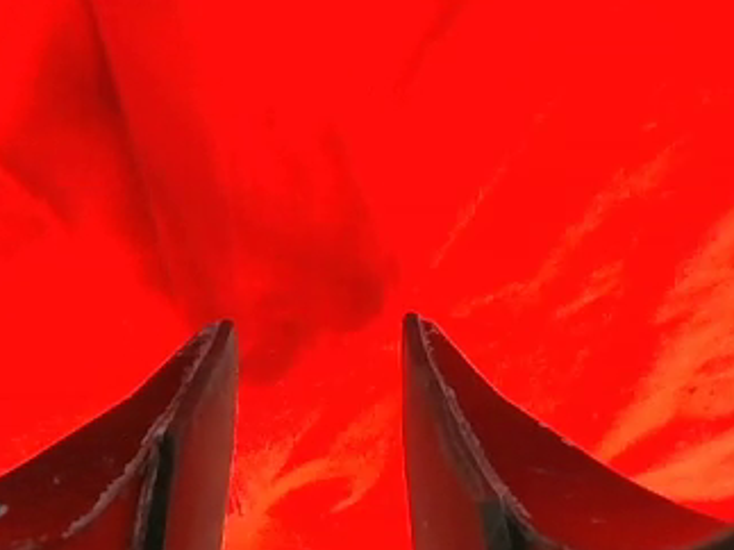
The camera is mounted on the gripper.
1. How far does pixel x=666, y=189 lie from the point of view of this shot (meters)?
I'd estimate 0.148m.
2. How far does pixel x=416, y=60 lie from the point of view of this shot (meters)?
I'd estimate 0.128m.
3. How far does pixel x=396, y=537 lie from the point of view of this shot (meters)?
I'd estimate 0.205m.
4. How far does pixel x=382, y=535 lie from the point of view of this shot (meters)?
I'd estimate 0.204m.
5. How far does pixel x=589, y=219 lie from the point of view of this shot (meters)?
I'd estimate 0.151m.
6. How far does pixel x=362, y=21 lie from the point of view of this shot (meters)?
I'd estimate 0.123m.
